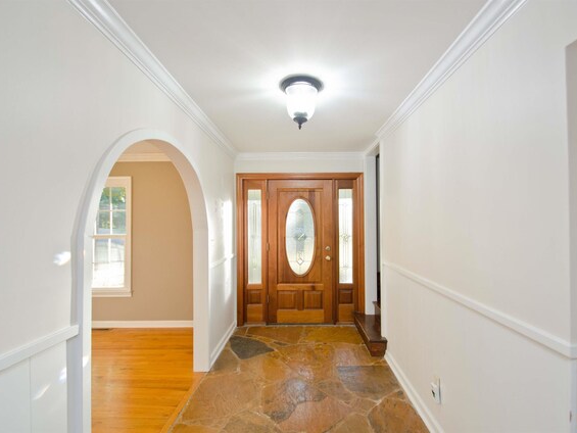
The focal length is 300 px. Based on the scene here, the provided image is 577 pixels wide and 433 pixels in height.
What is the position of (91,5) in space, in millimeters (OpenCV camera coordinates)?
(-825, -886, 1287)

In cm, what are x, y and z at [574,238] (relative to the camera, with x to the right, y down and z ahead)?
(96, 7, 98)

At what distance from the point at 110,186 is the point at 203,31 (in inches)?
133

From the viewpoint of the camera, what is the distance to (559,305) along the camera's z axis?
102 cm

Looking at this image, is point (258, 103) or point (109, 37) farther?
point (258, 103)

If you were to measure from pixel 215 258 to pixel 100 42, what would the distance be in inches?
86.9

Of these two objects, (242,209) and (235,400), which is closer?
(235,400)

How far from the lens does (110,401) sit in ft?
8.06

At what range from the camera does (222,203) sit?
11.6 ft

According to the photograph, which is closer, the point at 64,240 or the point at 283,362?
the point at 64,240

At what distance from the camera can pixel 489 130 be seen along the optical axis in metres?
1.38

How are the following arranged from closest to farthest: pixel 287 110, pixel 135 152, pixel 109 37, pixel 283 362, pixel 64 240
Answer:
pixel 64 240, pixel 109 37, pixel 287 110, pixel 283 362, pixel 135 152

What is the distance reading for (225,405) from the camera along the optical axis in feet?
7.71

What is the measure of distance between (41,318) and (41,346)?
3.9 inches

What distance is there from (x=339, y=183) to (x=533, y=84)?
121 inches

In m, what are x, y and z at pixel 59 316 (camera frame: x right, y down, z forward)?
(-0.90, 0.39, 1.21)

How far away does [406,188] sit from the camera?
252cm

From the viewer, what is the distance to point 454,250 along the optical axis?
1709 mm

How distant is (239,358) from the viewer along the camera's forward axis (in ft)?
10.3

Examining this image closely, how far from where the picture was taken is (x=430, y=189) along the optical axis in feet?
6.72

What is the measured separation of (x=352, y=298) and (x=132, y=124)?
348 centimetres

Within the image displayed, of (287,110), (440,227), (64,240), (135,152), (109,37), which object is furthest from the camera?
(135,152)

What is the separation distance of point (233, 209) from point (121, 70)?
2.61m
